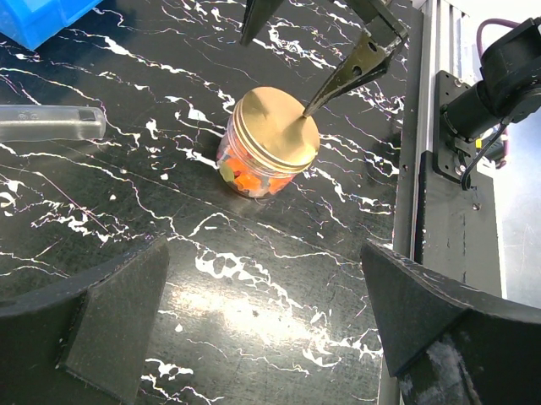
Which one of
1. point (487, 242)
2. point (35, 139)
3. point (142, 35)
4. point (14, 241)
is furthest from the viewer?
point (487, 242)

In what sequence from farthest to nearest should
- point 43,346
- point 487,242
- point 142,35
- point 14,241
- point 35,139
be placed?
point 487,242 > point 142,35 > point 35,139 > point 14,241 > point 43,346

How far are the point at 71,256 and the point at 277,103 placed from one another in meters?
0.214

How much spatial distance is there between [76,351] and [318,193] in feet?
1.007

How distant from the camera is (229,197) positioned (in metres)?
0.326

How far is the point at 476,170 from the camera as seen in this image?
1.541ft

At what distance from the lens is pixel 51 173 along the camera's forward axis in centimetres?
27.7

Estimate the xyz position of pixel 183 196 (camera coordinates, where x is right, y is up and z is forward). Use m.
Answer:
(-0.083, 0.009, 0.310)

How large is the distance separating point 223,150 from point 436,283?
0.779 ft

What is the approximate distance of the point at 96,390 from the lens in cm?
8.9

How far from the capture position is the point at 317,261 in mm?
334

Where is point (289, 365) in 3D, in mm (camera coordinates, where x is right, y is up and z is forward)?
(16, -141, 288)

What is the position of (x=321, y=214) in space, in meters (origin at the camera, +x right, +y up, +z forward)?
(0.054, -0.010, 0.356)

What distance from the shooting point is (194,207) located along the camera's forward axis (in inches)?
12.19

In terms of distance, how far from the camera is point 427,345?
0.093 meters

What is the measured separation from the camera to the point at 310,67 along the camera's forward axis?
0.433 m

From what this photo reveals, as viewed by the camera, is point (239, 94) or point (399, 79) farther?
point (399, 79)

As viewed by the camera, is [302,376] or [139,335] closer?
[139,335]

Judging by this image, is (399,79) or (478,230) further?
(399,79)

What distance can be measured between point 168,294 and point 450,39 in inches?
24.97

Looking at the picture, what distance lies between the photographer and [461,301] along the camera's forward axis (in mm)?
82

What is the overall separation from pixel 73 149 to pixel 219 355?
0.220 meters

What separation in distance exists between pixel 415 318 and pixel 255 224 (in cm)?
23.3
